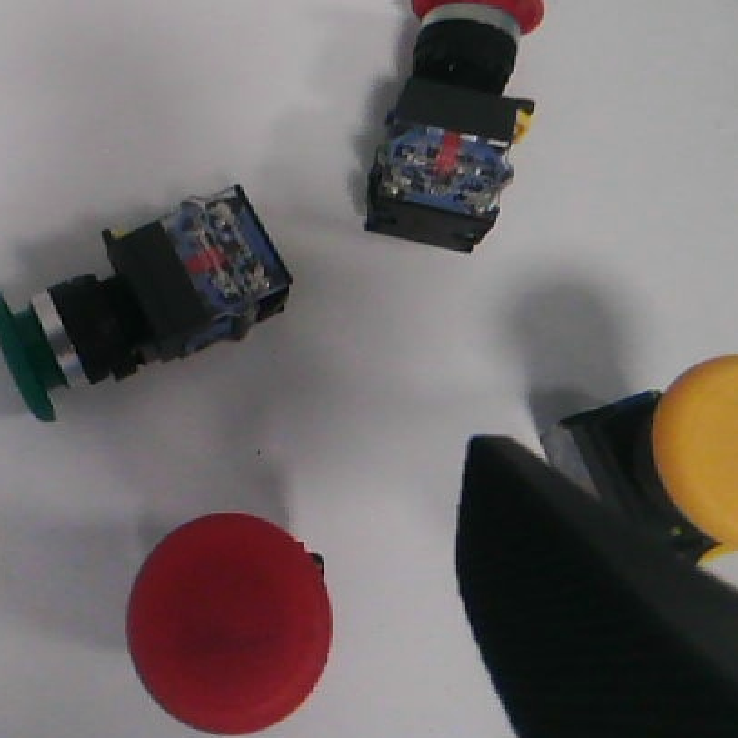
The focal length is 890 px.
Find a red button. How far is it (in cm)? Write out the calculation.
Location: (229, 617)
Opposite edges: (128, 623), (331, 623)
Apparent span = 331 - 128 = 203 px
Real span: about 4.0 cm
Depth = focal length * real span / apparent span = 890 * 4.0 / 203 = 17.5 cm
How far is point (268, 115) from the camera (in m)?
0.290
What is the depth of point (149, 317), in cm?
23.9
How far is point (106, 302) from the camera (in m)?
0.241
